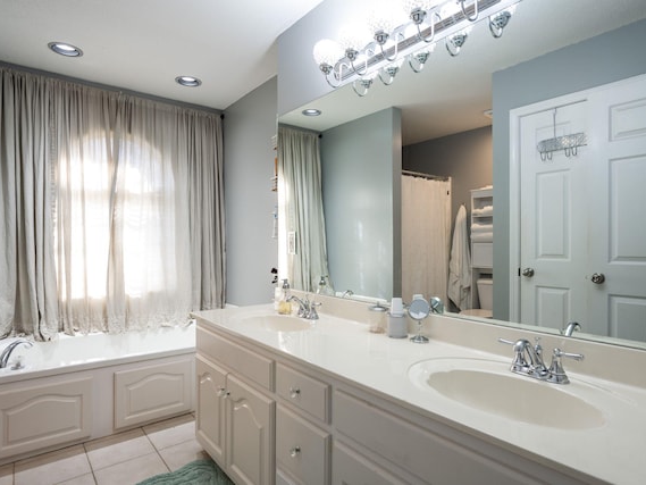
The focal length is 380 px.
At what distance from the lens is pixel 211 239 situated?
137 inches

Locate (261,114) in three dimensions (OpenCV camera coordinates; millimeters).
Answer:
(-483, -1010, 3022)

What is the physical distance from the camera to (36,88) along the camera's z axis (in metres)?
2.73

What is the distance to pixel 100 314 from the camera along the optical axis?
296 cm

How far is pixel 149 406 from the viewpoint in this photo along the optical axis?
8.40 ft

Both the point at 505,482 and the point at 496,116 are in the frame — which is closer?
the point at 505,482

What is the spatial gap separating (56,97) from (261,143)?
5.00ft

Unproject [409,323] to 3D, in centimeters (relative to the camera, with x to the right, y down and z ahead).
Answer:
(37, 35, 167)

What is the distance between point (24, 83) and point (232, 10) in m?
1.75

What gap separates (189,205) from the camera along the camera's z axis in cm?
339

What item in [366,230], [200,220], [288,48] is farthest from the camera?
[200,220]

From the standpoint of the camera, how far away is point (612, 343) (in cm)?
111

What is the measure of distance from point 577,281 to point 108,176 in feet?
10.3

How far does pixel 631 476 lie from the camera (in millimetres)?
642

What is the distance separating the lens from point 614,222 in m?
1.10

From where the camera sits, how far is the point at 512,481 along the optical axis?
76 cm

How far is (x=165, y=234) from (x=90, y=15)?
1.66 metres

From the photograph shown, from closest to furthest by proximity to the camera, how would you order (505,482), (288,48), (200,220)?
(505,482)
(288,48)
(200,220)

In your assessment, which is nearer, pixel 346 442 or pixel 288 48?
pixel 346 442

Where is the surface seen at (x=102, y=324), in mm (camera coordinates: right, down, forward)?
(-1706, 633, 2962)

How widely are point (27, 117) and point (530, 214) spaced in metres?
3.20

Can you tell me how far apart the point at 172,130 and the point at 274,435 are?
2753 mm

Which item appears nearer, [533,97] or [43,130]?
[533,97]
